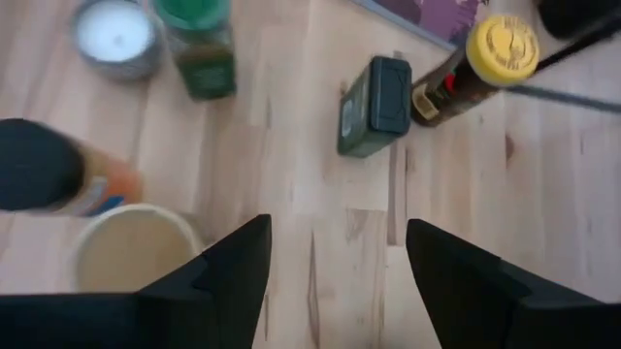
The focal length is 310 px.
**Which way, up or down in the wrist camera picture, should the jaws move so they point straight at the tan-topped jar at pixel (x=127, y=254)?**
Down.

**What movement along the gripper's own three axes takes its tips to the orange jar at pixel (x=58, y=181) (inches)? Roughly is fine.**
5 inches left, then 0 inches up, then 2 inches forward.

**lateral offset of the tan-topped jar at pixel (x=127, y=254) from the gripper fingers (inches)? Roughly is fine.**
4 inches left.

